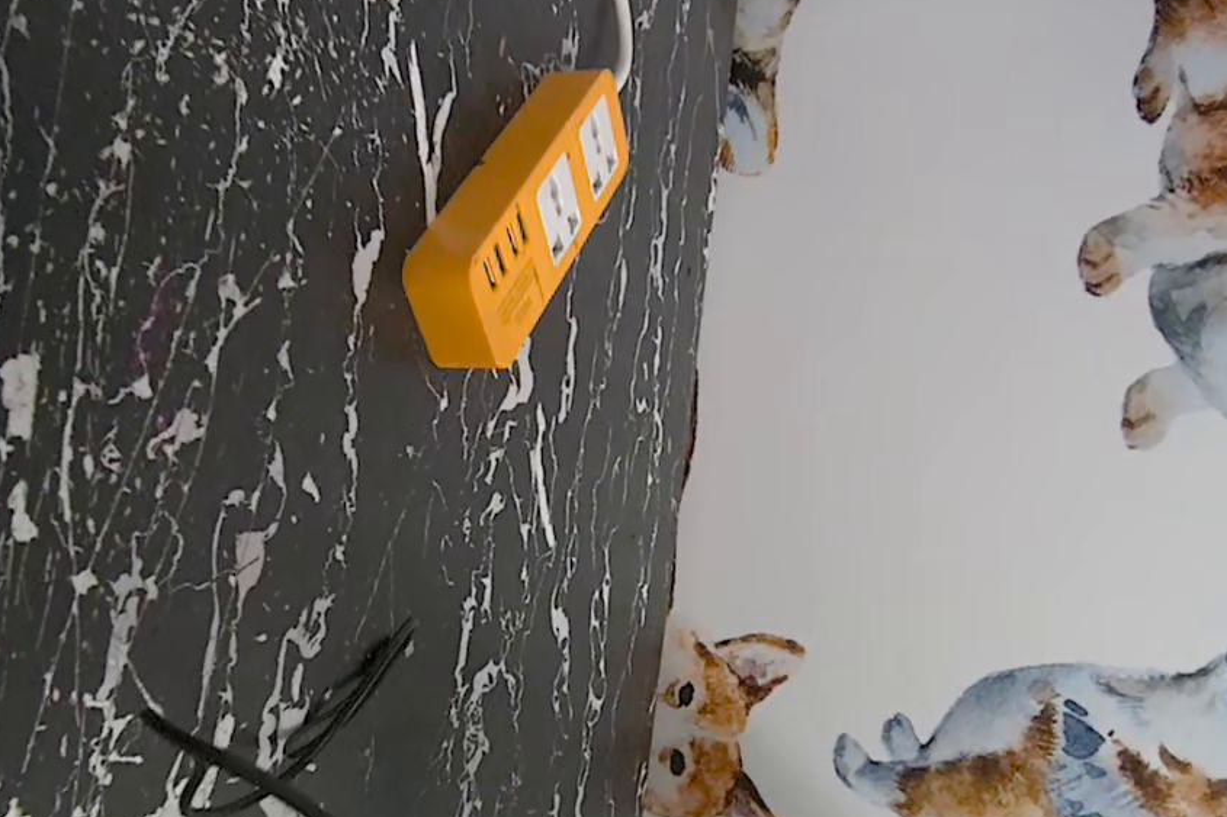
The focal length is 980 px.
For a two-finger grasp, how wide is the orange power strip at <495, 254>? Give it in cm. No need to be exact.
6
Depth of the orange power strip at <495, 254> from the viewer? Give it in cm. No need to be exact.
38
